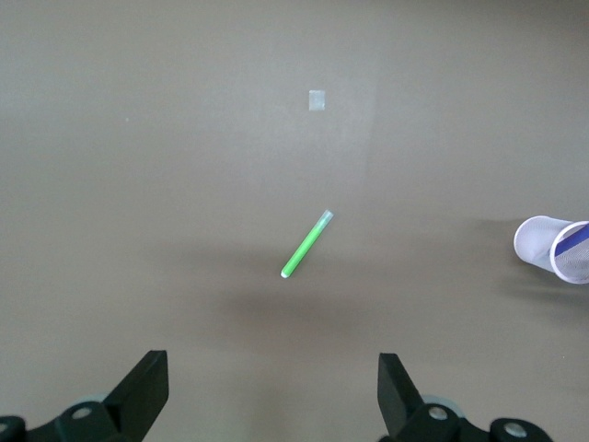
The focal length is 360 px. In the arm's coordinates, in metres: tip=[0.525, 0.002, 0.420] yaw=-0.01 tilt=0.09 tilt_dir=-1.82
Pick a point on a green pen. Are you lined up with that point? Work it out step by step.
Green pen: pixel (306, 245)
Spot straight below the gripper: (296, 217)
Gap right in the picture ~ 0.015 m
Gap up in the picture ~ -0.044 m
Picture right, in the arm's axes = (cos(yaw), sin(yaw)) = (cos(-0.01), sin(-0.01)) = (1.000, -0.010)
Picture up, in the arm's axes = (-sin(yaw), cos(yaw)) = (0.010, 1.000)
Move = gap right * picture right + gap up * picture up = 0.015 * (1.000, -0.010) + (-0.044) * (0.010, 1.000) = (0.015, -0.044) m
Target = tip + move = (0.525, 0.002) + (0.015, -0.044) = (0.540, -0.042) m
Length of the move = sqrt(0.015**2 + (-0.044)**2) = 0.046 m
Lined up (within 0.02 m)? 0.046 >= 0.02, so no
